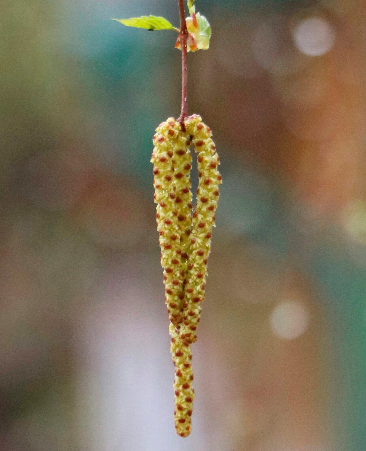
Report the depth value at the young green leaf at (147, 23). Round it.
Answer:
12 cm or so.
